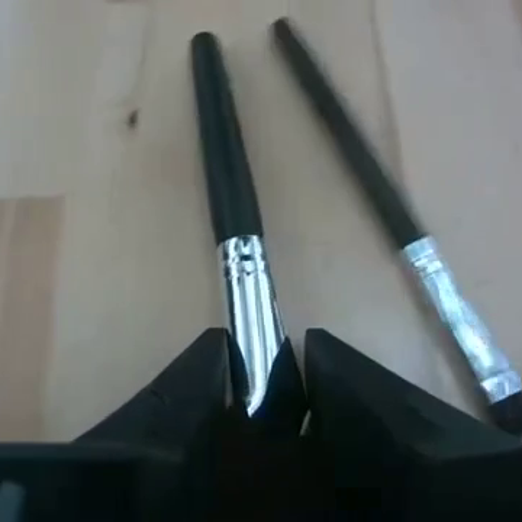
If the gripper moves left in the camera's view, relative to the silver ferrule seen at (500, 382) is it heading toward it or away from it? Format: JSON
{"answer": "away from it"}
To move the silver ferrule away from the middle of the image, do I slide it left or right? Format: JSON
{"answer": "right"}
